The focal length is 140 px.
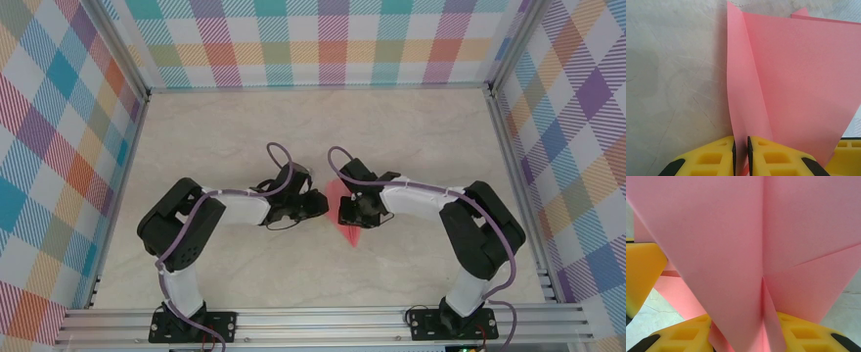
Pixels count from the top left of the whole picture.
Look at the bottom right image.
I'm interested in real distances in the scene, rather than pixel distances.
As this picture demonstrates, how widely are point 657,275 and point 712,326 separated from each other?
0.05 meters

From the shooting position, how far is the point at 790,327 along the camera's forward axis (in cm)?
6.8

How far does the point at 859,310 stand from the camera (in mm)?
76

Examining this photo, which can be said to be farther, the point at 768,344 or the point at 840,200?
the point at 768,344

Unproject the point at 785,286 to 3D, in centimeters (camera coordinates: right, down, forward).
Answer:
(2.5, 1.2, 8.2)

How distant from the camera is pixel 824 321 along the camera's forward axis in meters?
0.08

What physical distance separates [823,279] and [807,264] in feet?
0.04

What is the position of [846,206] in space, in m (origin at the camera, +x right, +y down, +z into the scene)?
(0.048, -0.026, 0.065)

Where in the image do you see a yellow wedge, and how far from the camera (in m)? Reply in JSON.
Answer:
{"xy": [642, 275], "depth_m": 0.077}

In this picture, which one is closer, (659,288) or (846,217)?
(846,217)

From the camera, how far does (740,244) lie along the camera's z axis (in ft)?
0.22

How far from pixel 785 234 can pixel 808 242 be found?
12 mm

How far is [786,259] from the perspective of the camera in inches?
3.12

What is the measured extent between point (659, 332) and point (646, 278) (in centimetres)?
3.1

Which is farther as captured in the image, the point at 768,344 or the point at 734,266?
the point at 768,344

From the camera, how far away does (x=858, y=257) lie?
69mm

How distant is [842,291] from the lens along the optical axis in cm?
7.6

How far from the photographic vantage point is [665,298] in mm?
114
